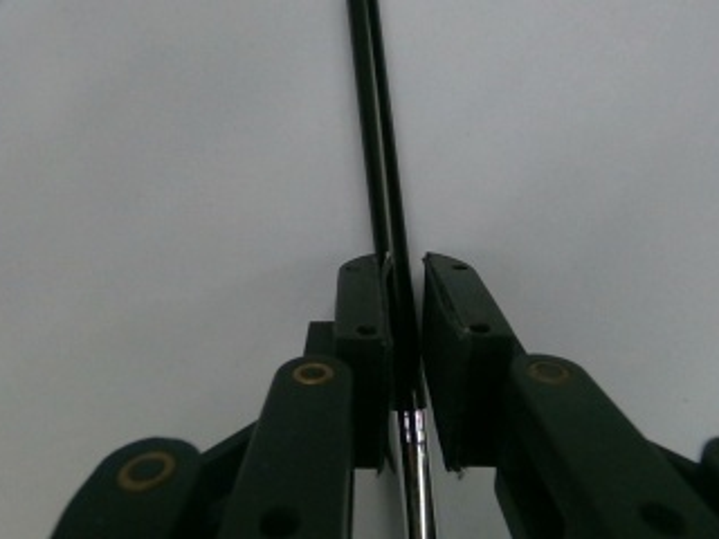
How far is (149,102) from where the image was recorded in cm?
11.5

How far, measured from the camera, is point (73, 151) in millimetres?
114

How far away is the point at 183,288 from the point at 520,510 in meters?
0.08

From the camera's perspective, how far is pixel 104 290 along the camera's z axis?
0.365ft

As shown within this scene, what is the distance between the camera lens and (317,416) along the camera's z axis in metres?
0.06

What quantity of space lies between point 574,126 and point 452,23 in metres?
0.04

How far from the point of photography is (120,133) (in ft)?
0.38

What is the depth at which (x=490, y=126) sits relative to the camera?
116mm

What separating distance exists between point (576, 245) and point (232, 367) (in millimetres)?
84

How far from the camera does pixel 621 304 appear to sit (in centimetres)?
11.3

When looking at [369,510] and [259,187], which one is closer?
[369,510]

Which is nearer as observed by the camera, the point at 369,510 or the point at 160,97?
the point at 369,510

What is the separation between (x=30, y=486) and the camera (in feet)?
0.35

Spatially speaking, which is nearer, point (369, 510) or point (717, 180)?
point (369, 510)

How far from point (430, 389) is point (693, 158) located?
8.7 cm

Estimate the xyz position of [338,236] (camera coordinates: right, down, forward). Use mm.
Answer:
(-5, -8, 113)

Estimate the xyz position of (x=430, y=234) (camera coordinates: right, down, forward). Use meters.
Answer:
(0.016, -0.008, 0.113)
